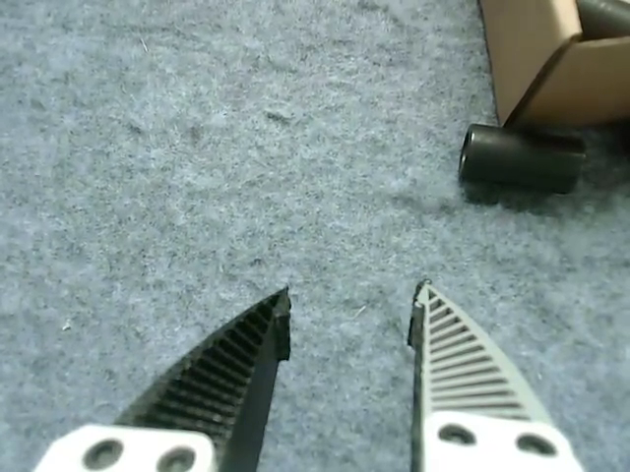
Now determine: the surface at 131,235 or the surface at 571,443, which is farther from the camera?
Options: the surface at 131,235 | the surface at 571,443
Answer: the surface at 131,235
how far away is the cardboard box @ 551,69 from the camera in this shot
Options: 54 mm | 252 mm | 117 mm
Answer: 117 mm
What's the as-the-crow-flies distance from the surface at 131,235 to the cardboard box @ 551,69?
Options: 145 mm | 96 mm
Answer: 145 mm
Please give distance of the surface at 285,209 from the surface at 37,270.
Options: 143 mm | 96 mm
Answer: 96 mm
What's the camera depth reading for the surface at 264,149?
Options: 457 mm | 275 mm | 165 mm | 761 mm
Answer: 165 mm
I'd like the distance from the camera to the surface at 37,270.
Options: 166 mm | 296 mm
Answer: 166 mm
